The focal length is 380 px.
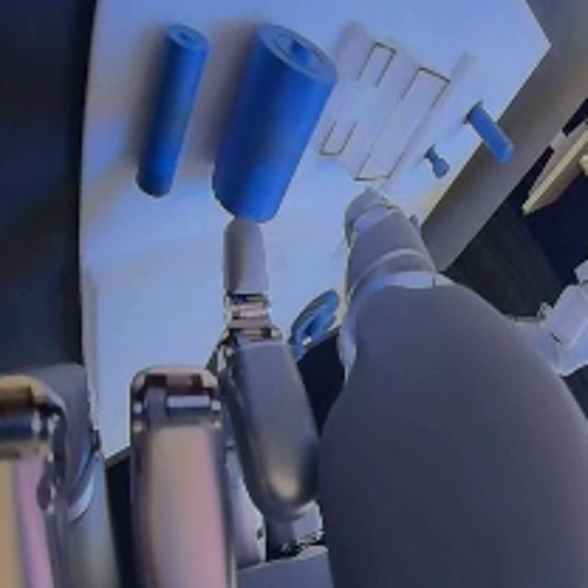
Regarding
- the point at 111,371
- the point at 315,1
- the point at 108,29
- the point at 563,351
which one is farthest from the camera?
the point at 563,351

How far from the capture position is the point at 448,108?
24.9 cm

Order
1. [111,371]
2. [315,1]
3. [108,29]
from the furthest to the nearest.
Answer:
1. [111,371]
2. [315,1]
3. [108,29]

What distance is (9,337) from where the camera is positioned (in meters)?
0.15

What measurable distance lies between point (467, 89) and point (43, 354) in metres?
0.30

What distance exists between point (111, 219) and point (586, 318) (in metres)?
0.42

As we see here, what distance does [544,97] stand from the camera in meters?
0.40

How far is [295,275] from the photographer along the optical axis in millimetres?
307

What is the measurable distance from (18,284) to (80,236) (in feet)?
0.10

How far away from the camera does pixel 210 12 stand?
0.372 ft

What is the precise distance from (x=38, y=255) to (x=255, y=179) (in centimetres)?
9.0

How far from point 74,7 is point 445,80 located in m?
0.18

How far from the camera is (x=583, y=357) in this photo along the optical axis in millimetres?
334

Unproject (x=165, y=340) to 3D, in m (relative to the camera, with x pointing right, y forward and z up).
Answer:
(-0.085, 0.243, -0.024)

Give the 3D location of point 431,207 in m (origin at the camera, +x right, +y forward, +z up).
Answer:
(0.152, 0.404, 0.079)

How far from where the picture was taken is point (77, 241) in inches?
5.72

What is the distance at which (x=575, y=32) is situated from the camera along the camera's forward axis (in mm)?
313

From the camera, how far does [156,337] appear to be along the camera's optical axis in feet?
0.77

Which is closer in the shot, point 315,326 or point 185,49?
point 185,49

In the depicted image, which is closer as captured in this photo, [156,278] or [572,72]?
[156,278]

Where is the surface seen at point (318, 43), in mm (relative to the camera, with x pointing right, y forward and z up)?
(9, 151, 86)

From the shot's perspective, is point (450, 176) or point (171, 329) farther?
point (450, 176)

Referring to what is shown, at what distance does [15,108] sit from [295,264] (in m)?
0.22
